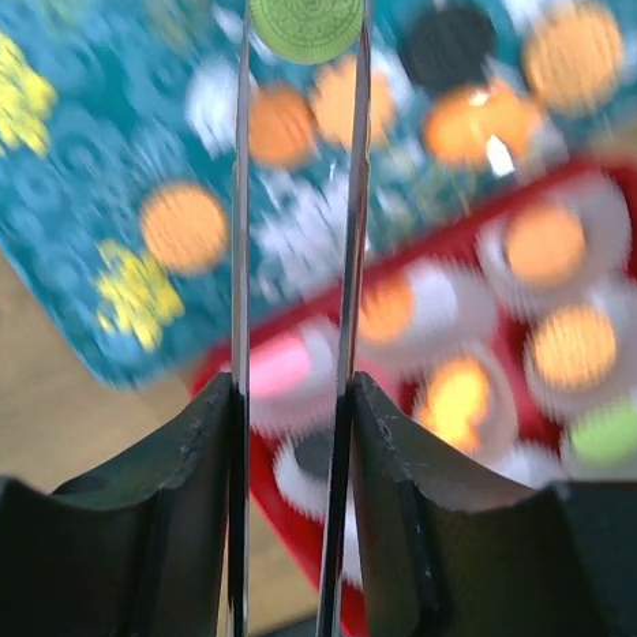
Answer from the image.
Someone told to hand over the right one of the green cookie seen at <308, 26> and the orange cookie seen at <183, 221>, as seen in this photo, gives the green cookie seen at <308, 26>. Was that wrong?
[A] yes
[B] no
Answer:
[B] no
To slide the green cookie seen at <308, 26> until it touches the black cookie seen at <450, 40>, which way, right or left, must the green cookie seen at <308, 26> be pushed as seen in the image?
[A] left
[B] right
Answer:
[B] right
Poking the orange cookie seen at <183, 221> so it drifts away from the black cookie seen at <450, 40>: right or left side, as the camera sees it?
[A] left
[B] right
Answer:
[B] right
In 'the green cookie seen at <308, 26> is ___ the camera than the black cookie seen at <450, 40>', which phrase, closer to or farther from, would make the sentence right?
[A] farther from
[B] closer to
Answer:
[B] closer to
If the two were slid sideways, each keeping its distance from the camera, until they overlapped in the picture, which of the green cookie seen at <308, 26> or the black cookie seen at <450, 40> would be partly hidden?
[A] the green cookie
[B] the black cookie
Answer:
[B] the black cookie
